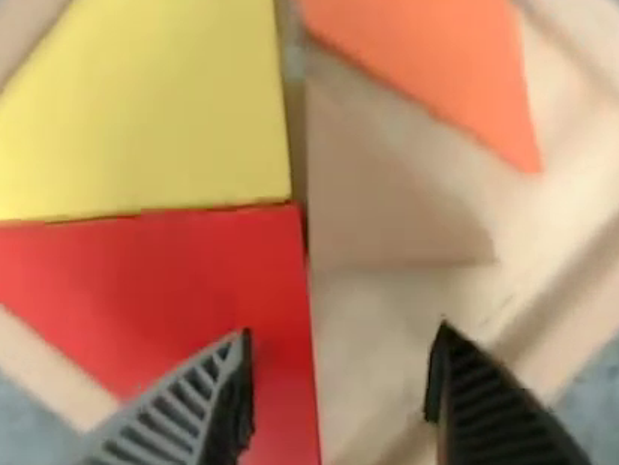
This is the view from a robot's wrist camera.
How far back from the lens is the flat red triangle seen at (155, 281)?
Around 12.5 centimeters.
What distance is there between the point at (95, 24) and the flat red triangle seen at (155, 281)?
Around 4.6 centimeters.
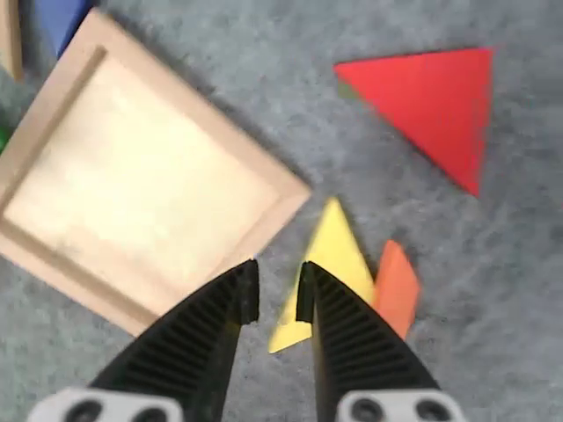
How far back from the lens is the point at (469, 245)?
Around 21.5 centimeters.
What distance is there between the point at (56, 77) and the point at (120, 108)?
Around 2.9 centimeters.
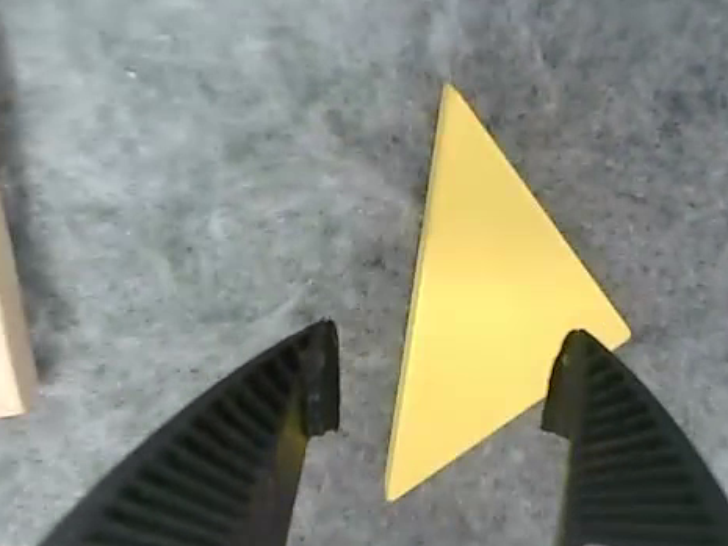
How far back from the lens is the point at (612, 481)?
Around 9.1 centimeters.
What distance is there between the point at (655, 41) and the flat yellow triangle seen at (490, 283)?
Around 6.2 centimeters.
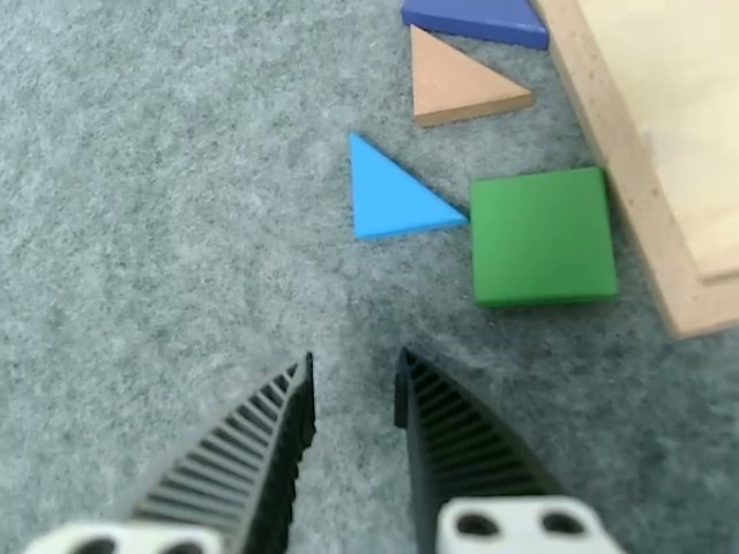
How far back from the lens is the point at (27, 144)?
Around 19.1 centimeters.
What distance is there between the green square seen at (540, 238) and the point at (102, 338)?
Around 13.3 centimeters.
